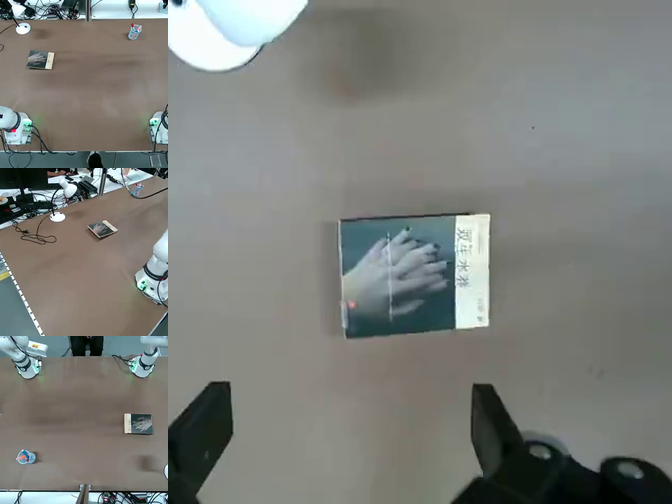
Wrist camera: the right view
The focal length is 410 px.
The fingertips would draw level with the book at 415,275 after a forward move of 0.410 meters.
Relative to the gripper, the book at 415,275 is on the right.
